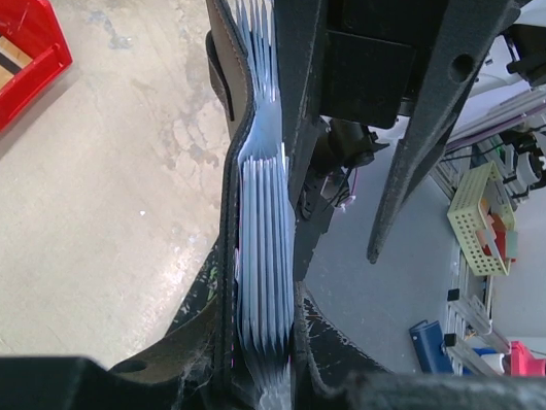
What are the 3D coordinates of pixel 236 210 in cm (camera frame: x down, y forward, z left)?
(0.2, 10.2, 0.9)

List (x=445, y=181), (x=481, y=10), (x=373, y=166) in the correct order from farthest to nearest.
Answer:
1. (x=445, y=181)
2. (x=373, y=166)
3. (x=481, y=10)

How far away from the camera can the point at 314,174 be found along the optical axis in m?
0.693

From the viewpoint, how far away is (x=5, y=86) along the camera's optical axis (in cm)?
37.8

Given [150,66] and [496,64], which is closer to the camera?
[496,64]

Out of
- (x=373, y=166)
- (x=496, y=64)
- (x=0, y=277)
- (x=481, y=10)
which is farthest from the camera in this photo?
(x=373, y=166)

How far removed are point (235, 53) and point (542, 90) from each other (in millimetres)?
828

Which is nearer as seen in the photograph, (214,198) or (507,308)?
(214,198)

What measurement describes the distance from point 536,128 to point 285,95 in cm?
82.5

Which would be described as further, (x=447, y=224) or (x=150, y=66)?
(x=447, y=224)

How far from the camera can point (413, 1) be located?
141 millimetres

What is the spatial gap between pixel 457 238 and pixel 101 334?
869 millimetres

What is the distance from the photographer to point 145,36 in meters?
0.563

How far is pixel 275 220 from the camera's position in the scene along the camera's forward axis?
10.5 centimetres

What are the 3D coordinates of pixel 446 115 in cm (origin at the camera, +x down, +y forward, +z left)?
(-3.3, 14.7, -6.4)

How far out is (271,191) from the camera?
110mm

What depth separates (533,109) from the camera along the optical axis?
2.503ft

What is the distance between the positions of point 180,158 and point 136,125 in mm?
67

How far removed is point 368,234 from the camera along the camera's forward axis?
0.752m

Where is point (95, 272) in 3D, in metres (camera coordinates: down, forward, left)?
(0.071, 0.421, 0.185)

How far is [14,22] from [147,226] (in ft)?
0.796

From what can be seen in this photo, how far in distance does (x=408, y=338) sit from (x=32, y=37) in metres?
0.725

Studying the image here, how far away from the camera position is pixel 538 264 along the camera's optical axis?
275.9 cm
